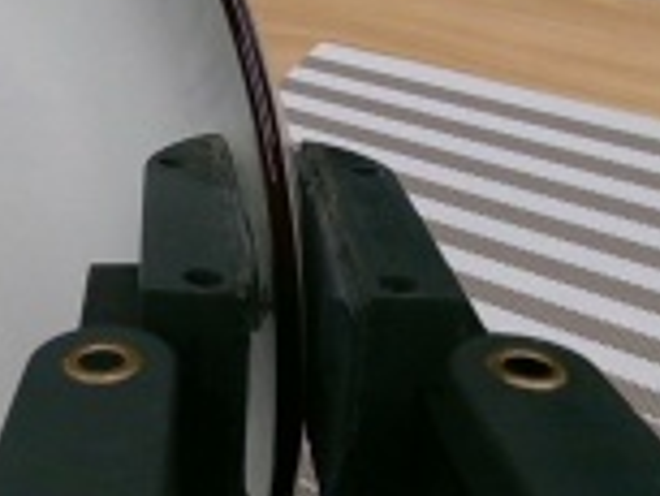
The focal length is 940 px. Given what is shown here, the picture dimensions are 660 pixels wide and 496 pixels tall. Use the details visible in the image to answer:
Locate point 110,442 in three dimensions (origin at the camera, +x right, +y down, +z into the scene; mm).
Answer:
(-15, 13, 62)

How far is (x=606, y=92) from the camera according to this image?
45.8cm

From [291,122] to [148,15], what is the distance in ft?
1.097

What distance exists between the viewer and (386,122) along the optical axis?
450 millimetres

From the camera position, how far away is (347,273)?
8.2cm

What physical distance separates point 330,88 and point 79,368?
16.30 inches

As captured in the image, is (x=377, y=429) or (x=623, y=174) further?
(x=623, y=174)

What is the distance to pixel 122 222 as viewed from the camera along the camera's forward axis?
13.4 centimetres

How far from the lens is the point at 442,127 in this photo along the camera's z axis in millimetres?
446

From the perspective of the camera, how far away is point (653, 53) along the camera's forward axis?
48.0 cm

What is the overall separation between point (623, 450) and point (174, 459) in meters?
0.030

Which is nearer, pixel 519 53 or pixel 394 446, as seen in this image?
pixel 394 446

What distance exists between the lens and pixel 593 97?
45.7 cm

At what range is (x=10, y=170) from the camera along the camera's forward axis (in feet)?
0.479

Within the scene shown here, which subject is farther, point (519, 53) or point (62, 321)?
point (519, 53)

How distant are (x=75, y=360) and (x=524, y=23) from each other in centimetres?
47.1

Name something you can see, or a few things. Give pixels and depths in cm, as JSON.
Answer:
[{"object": "wooden counter", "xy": [610, 32], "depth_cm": 49.8}]

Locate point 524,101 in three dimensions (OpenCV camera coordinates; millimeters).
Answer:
(89, -70, 458)
